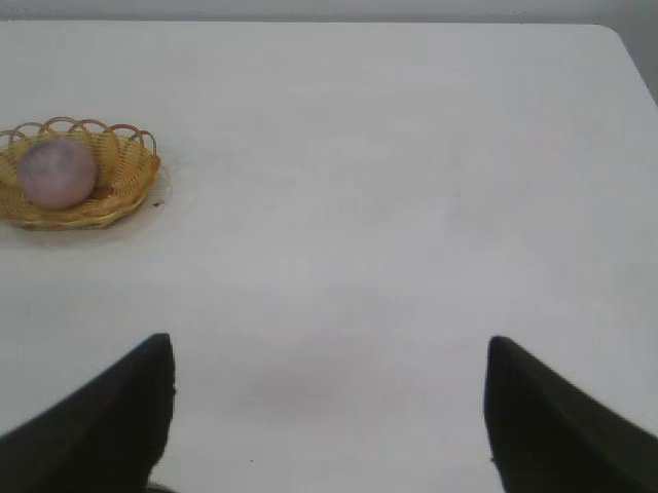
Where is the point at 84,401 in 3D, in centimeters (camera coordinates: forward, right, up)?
(8.9, -4.2, -2.8)

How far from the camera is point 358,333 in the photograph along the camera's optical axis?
14.67 inches

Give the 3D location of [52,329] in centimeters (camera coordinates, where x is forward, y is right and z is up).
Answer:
(38.5, -20.2, -6.8)

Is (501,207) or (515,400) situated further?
(501,207)

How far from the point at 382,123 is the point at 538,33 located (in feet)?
0.787

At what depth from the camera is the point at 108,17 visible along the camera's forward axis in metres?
0.682

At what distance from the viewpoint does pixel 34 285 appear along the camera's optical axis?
0.411 metres

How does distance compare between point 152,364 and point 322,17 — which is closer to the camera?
point 152,364

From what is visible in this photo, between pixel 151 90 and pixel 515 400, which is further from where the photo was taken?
pixel 151 90

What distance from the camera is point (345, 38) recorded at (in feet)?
2.036

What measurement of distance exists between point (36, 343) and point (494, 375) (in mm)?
367

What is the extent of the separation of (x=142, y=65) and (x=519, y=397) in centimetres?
60.3

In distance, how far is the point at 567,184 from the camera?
45.8 centimetres

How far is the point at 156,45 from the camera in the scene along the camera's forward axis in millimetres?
623

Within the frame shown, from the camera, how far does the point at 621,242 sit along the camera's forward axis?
415 mm

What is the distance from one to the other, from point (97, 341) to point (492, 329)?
28.0cm

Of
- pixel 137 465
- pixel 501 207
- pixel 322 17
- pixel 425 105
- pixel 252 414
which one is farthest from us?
pixel 322 17

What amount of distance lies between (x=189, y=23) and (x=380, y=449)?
1.811ft

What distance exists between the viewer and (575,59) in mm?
577

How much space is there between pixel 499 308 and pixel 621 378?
0.283ft

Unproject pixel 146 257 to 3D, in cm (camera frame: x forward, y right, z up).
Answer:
(42.4, -14.9, -1.8)

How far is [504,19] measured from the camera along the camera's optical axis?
0.649m

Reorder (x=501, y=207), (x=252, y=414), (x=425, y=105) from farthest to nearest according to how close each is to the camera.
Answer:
(x=425, y=105) → (x=501, y=207) → (x=252, y=414)
